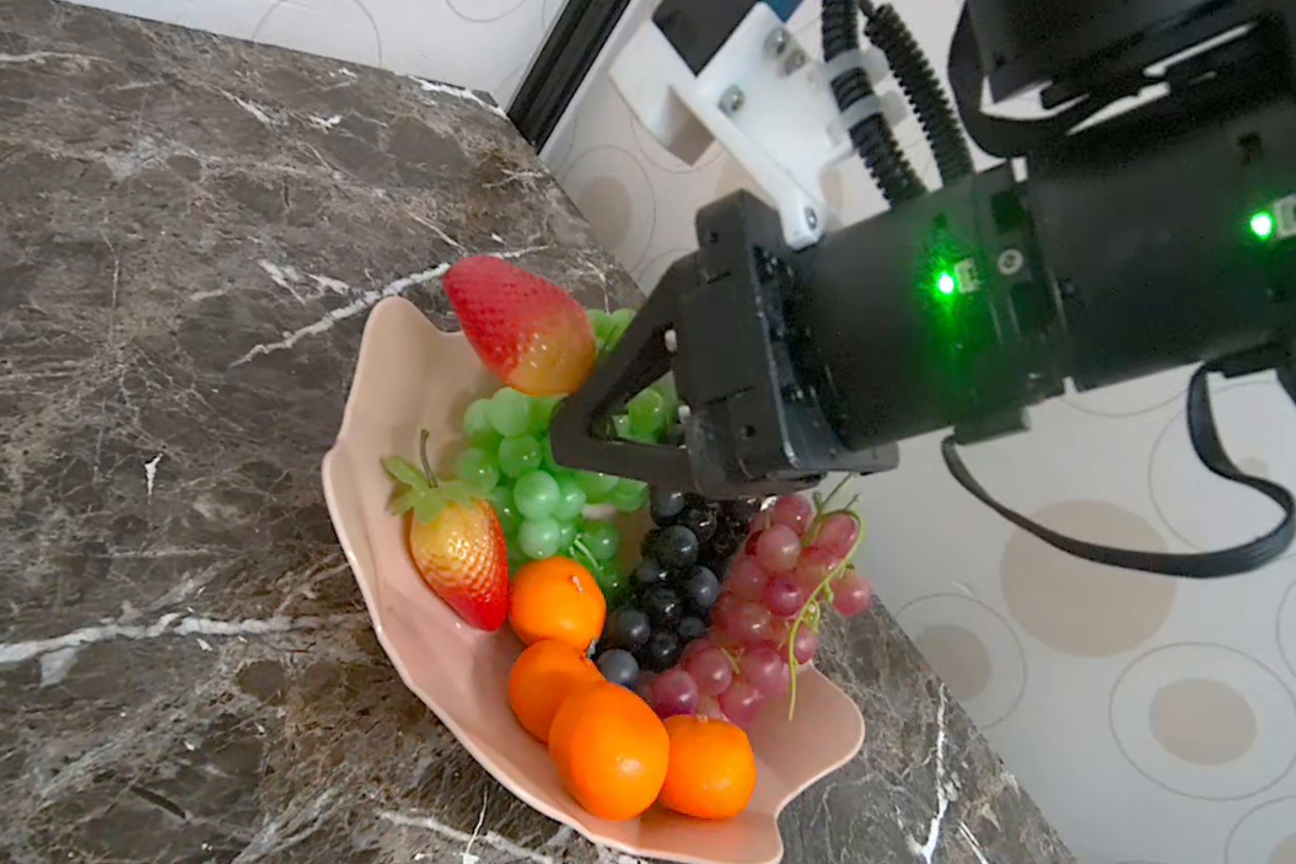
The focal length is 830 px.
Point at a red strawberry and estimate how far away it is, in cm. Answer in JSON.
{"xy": [523, 320], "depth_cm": 27.3}
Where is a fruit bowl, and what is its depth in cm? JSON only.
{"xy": [425, 375], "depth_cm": 34.7}
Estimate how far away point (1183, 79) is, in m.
0.172
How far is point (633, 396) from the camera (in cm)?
27.6
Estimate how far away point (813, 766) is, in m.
0.335
